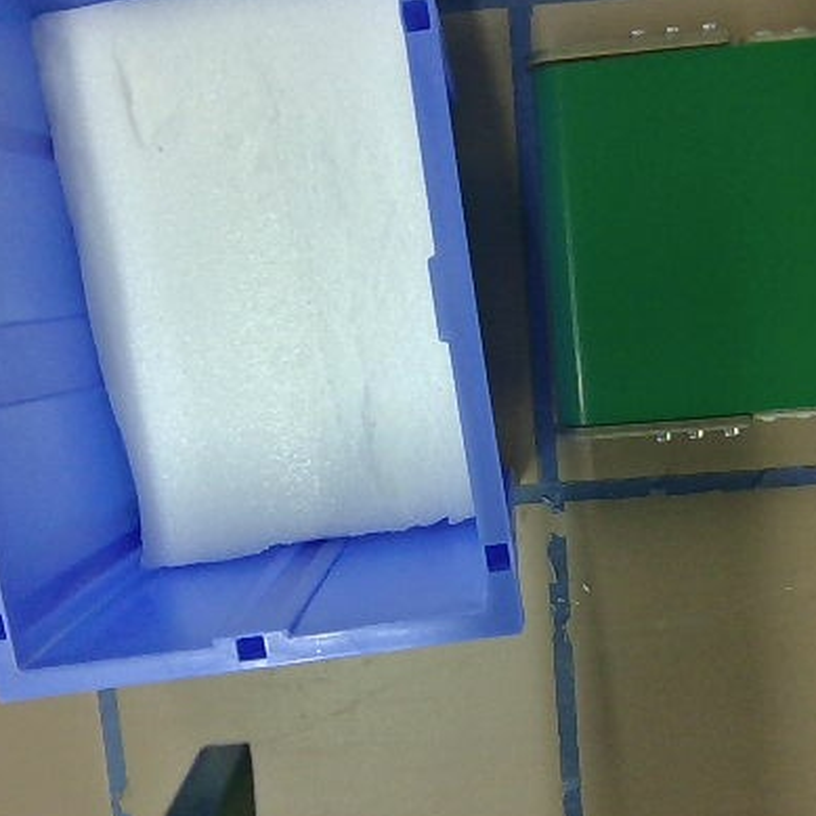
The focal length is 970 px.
Q1. Project the fingertip-to-white foam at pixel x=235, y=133 vector onto the approach axis: how long is it? Use a full sentence.
A1. Ignoring sideways offset, the white foam is ahead of the fingertips along the tool axis by 0.297 metres.

Q2. Which way must you shift to be aligned with the white foam: left or right? Use a full sentence.
A2. Relative to the gripper, the white foam is on the left.

Q3. up/down in my cam frame to face the white foam
Use a full sentence.
A3. Aiming the end effector at the white foam requires, in the camera image, a move up.

